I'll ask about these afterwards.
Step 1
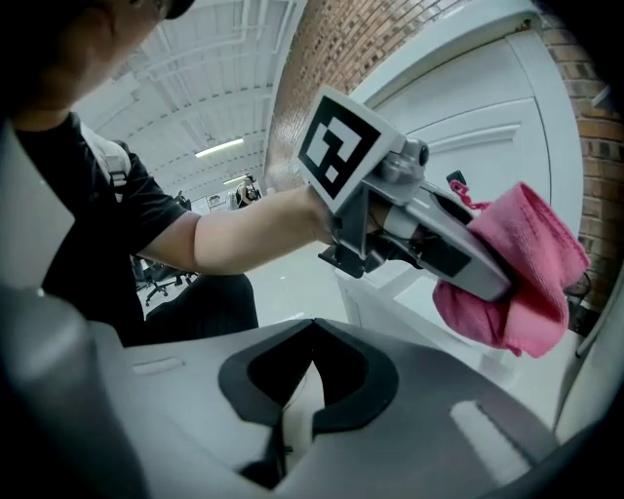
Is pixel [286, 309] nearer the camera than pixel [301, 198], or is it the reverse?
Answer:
pixel [301, 198]
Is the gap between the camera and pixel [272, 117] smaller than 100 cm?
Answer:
no
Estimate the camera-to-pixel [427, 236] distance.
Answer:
roughly 9.6 cm
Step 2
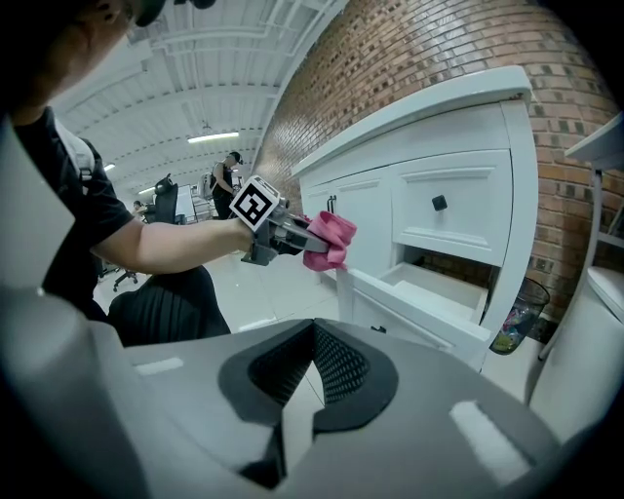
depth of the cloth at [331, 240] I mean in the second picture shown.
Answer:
roughly 25.9 cm
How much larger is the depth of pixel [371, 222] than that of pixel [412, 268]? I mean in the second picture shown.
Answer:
roughly 8.0 cm
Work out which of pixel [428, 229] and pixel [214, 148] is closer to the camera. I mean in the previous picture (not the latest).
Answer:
pixel [428, 229]
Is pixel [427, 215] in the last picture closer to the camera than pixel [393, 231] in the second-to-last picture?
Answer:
no
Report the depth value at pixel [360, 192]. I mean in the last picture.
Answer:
roughly 48.4 cm
